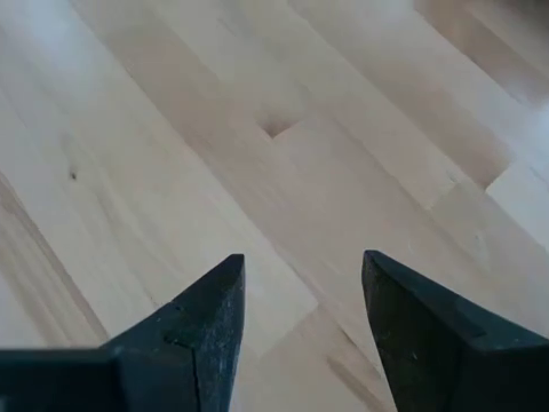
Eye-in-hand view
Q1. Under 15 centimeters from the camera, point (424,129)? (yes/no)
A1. no

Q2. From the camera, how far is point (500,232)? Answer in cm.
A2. 24.0

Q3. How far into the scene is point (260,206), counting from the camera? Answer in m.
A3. 0.220

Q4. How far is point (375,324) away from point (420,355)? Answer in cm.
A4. 2.2

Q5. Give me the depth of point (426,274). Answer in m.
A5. 0.220

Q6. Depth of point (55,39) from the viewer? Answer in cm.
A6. 24.5

